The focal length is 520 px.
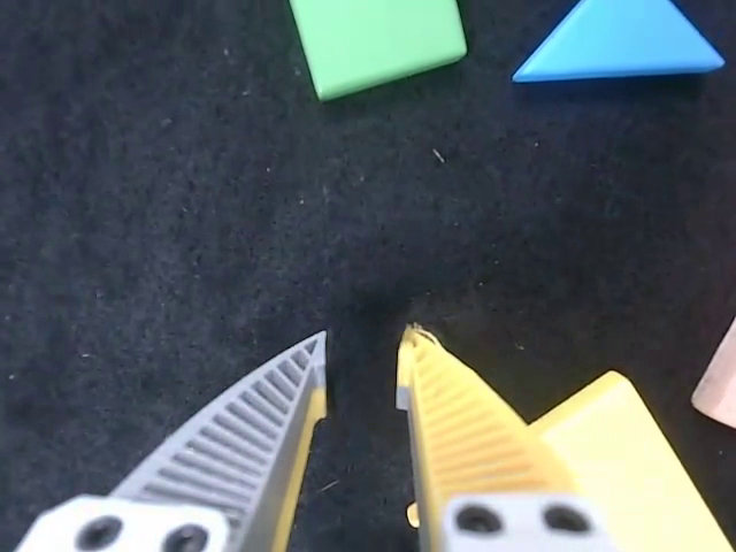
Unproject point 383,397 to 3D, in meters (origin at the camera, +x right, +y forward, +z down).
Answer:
(0.005, 0.148, 0.035)

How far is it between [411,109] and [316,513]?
0.12 m

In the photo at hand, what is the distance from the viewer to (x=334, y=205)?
5.58 inches

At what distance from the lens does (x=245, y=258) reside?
0.14m

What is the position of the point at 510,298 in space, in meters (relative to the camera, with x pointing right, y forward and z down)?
(0.039, 0.143, 0.007)

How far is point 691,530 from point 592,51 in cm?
13.2

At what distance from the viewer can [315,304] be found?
5.72 inches

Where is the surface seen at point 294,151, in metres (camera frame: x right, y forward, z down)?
(-0.019, 0.141, -0.033)

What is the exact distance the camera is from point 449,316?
0.14 metres

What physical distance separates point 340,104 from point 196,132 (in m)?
0.04

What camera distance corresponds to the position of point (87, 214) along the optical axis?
0.14 meters

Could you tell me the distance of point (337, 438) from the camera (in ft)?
0.49

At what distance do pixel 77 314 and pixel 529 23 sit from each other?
0.15 m

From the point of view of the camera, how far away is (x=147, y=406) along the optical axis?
151 millimetres

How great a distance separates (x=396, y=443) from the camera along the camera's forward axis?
14.9cm

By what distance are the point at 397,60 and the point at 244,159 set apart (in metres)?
0.05

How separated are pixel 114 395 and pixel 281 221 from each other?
0.231 ft

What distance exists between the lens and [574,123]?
0.14m
